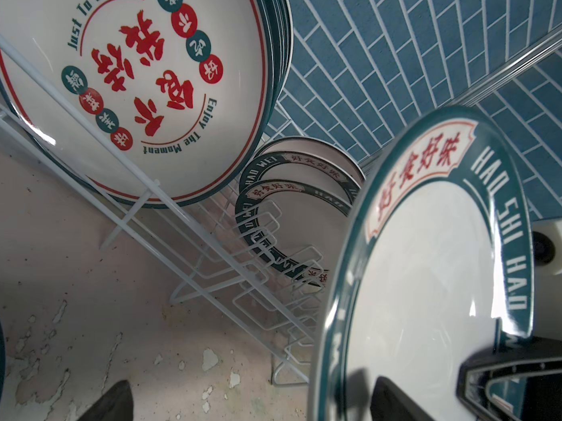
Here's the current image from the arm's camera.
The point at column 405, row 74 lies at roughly 72.2 centimeters from the camera.
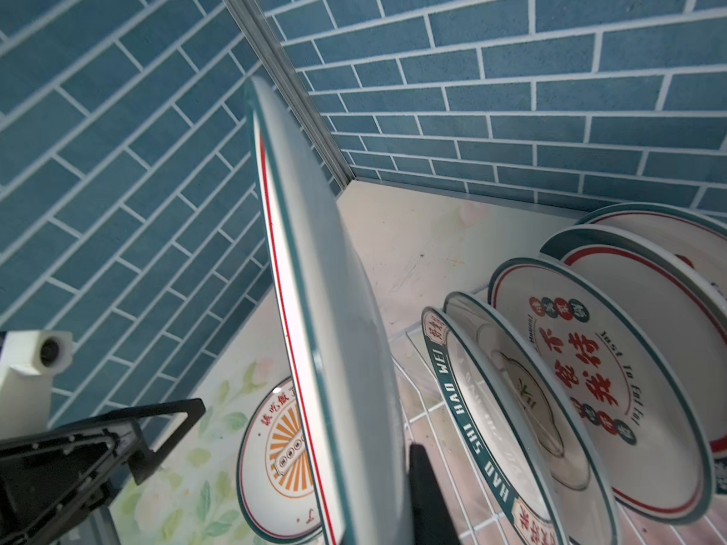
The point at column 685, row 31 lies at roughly 24.6 centimeters from the camera.
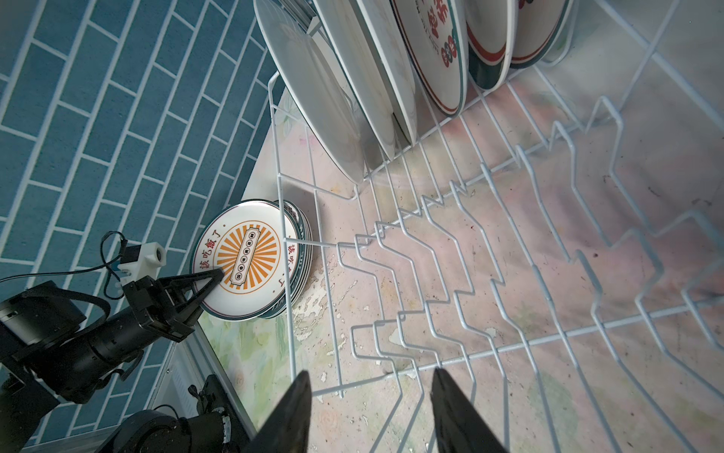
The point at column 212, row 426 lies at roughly 40.4 centimeters from the camera.
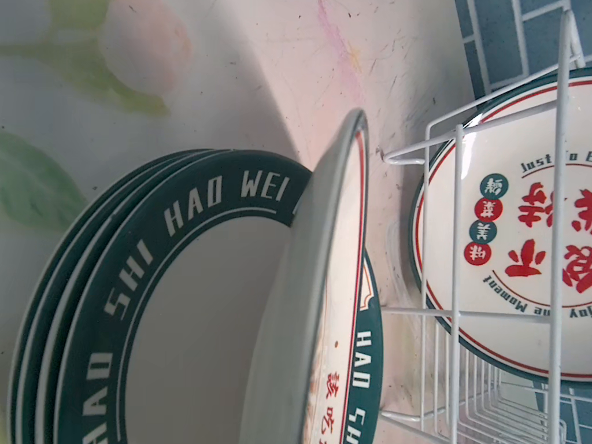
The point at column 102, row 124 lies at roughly 14.9 centimeters from the camera.
